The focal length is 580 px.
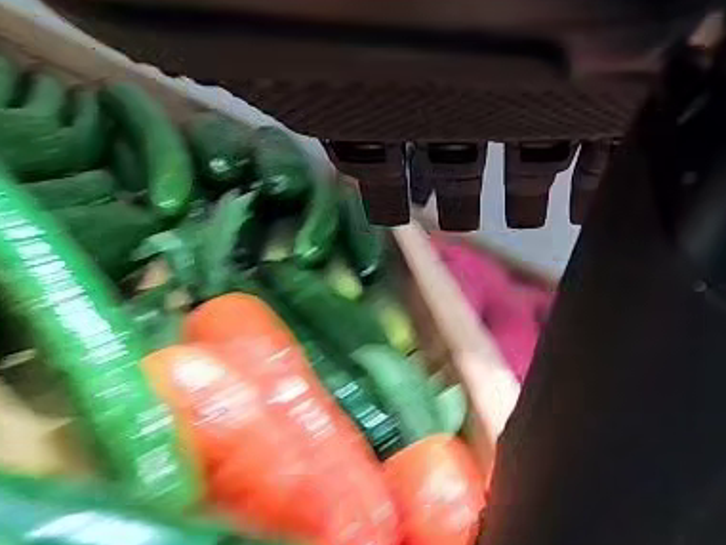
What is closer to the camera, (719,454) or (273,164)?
(719,454)

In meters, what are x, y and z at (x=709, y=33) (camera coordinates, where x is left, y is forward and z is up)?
(-0.031, 0.048, 0.022)

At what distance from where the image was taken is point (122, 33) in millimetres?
64

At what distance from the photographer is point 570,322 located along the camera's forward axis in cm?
6.1

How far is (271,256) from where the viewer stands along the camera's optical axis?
402 mm

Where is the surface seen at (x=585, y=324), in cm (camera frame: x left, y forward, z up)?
(-2.4, 5.8, -0.6)

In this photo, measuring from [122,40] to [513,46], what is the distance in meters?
0.039

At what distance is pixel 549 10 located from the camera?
0.161ft

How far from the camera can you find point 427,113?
7.7 cm

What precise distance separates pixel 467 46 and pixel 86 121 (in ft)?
1.470

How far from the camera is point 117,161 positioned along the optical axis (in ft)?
1.426

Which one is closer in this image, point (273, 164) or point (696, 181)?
point (696, 181)

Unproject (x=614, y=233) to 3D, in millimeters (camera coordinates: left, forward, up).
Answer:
(-25, 54, 4)

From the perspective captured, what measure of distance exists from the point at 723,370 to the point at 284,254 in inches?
14.43

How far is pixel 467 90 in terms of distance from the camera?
0.067 meters

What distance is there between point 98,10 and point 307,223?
1.198ft

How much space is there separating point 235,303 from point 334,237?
0.156m

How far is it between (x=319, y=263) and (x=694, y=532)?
36.7cm

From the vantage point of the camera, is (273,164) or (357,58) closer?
(357,58)

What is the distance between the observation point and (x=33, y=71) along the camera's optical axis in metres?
0.514

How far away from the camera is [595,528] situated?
6.3cm
